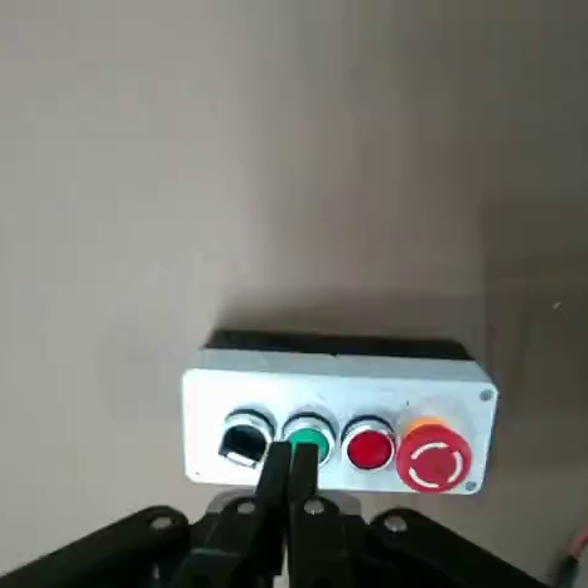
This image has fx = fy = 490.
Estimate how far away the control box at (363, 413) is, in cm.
26.6
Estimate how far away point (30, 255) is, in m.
0.307
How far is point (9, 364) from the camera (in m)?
0.329
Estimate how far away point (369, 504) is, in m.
0.362
